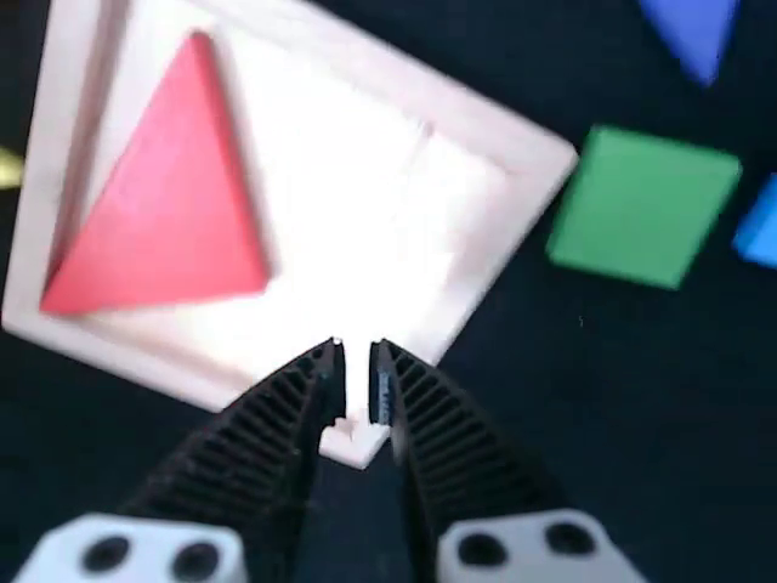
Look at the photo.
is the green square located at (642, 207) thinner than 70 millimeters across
Yes
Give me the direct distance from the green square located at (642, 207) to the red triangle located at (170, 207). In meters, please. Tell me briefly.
Straight-line distance, the green square located at (642, 207) to the red triangle located at (170, 207): 0.124 meters.
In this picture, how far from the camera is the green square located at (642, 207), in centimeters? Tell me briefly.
The distance from the camera to the green square located at (642, 207) is 14.1 centimeters.
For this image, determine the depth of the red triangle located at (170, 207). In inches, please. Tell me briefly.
The distance from the camera to the red triangle located at (170, 207) is 5.9 inches.
